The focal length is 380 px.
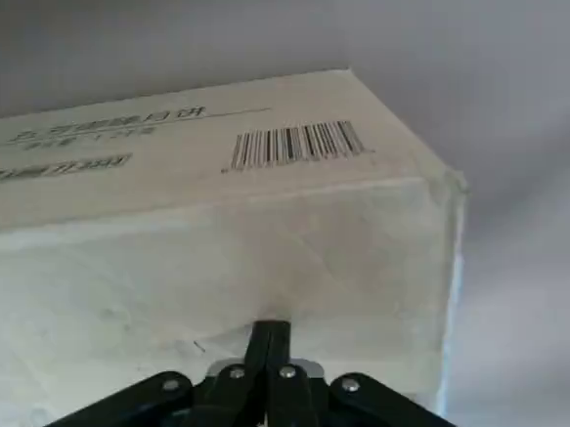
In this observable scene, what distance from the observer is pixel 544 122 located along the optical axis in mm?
319

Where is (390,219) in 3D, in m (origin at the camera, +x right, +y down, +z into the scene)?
(0.035, 0.002, 0.127)

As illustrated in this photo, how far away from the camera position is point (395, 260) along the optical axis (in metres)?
0.134

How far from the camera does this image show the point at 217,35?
278 millimetres

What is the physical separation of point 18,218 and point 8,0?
21.5cm

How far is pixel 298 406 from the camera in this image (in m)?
0.087

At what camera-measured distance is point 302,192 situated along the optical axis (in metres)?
0.124

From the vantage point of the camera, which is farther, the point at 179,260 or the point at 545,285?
the point at 545,285

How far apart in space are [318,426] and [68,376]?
0.429ft

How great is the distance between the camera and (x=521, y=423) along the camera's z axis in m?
0.538

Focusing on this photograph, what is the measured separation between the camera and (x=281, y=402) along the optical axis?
0.090 meters

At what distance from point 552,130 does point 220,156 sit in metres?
0.310

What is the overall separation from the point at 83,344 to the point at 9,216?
57 millimetres

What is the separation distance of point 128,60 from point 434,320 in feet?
0.889

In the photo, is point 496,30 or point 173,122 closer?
point 173,122

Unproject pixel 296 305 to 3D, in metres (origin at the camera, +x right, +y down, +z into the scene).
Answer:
(0.004, 0.035, 0.144)

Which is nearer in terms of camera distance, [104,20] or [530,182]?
[104,20]

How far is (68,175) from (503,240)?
0.382 metres

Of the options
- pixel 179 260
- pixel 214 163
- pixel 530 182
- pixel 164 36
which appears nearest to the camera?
pixel 179 260

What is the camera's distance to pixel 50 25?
0.888 feet

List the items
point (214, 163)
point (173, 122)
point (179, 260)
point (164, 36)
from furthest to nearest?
point (164, 36)
point (173, 122)
point (214, 163)
point (179, 260)

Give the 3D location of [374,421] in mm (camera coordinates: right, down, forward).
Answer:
(22, 51, 90)

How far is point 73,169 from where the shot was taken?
17.3 centimetres
